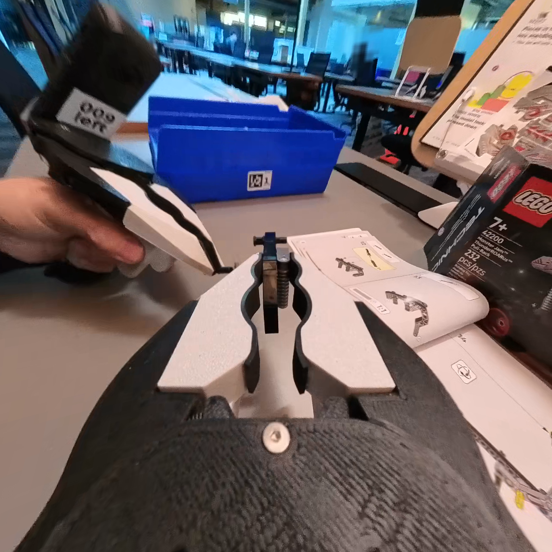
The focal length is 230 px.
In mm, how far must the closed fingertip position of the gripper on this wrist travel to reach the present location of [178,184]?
245

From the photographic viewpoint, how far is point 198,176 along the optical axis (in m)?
0.325

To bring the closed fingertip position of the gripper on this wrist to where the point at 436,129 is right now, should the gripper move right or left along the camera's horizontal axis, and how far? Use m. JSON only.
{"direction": "right", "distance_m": 0.233}

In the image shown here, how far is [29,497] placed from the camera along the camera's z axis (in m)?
0.119

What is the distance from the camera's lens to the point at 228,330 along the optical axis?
0.080m

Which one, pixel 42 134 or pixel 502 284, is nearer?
pixel 42 134

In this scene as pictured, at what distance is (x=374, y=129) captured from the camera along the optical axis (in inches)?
91.70

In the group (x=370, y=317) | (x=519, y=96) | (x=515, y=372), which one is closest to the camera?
(x=370, y=317)

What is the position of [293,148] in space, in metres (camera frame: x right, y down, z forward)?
(0.026, -0.191, 0.347)

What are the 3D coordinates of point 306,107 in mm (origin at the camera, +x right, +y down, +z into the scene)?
(440, -2407, 3300)

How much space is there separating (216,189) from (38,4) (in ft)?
10.471

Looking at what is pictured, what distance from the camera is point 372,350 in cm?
7.3

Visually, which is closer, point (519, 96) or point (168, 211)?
point (168, 211)

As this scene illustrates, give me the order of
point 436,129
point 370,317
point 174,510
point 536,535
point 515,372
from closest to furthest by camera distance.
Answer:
point 174,510 → point 370,317 → point 536,535 → point 515,372 → point 436,129

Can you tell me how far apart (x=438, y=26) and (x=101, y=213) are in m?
2.070

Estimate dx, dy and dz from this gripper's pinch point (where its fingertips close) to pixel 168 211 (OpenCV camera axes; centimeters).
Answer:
(-8.6, -3.7, 3.2)

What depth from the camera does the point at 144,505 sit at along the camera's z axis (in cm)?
4.1

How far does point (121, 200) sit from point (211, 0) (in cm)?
709.8

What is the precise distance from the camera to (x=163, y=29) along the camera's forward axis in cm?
451.7

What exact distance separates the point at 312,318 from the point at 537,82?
1.355 feet

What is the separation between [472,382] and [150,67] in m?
0.349

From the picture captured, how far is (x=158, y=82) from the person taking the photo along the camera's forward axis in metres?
1.100

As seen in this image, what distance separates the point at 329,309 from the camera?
89 mm

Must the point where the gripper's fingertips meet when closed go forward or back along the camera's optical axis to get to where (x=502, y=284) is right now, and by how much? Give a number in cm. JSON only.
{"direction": "forward", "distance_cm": 6.0}

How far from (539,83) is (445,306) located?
293mm

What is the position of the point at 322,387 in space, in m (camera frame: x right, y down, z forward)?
(0.014, 0.033, 0.069)

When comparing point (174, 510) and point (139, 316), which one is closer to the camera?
point (174, 510)
